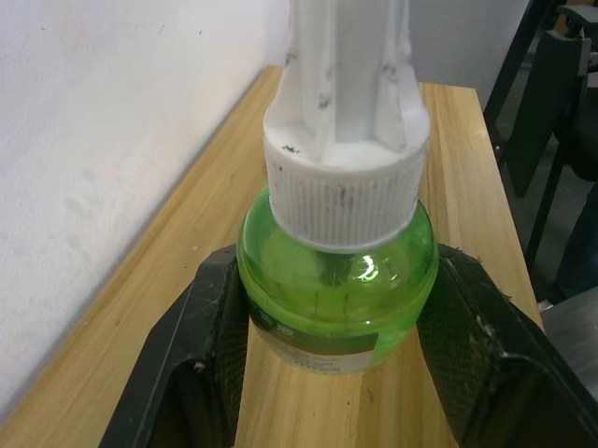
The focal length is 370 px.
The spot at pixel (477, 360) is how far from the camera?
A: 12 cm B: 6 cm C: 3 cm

B

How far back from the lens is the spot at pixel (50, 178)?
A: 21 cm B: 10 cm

A

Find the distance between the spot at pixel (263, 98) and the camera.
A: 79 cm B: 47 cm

B

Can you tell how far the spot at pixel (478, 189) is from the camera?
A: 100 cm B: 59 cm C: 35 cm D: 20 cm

C

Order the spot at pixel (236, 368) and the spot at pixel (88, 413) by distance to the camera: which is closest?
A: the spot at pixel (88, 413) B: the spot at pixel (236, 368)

B

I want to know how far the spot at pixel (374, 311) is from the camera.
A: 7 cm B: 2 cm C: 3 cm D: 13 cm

A

